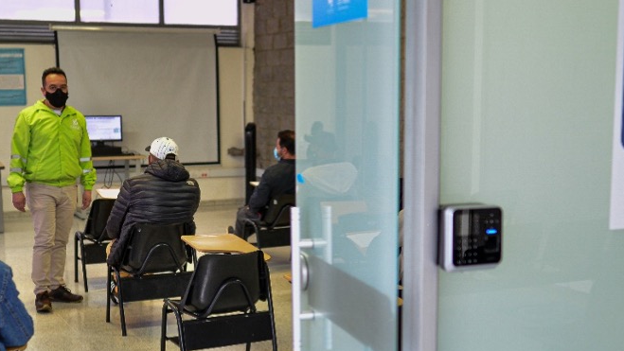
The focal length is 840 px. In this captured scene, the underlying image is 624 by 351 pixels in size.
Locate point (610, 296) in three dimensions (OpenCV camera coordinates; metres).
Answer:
(0.73, 0.30, 2.07)

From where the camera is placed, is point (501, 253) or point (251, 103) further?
point (251, 103)

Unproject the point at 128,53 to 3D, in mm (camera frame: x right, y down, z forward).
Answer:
(-2274, -1510, 10379)

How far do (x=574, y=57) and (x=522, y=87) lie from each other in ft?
0.54

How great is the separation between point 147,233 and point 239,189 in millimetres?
6378

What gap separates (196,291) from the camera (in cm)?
402

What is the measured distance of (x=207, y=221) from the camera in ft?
31.2

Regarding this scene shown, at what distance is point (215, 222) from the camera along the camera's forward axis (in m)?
9.44

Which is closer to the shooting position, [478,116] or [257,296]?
[478,116]

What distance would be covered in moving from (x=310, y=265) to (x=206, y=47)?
886cm

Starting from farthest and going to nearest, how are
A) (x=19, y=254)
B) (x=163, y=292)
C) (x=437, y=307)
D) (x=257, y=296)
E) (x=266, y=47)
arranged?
(x=266, y=47) > (x=19, y=254) > (x=163, y=292) > (x=257, y=296) > (x=437, y=307)

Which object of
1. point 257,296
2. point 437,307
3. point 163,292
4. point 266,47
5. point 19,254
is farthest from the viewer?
point 266,47

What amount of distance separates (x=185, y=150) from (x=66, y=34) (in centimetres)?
204

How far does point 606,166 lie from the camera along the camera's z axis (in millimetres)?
2007

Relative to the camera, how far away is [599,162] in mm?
1999

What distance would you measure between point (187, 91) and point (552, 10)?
911 centimetres

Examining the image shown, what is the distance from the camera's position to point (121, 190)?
4.98 m

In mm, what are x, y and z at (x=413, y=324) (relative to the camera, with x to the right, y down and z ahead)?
(219, 324, 1807)

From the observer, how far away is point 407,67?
176 centimetres

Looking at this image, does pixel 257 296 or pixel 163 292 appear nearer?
pixel 257 296

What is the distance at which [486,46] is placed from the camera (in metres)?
1.84

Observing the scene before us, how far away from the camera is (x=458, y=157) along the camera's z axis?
182 cm

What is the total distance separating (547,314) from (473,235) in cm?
34
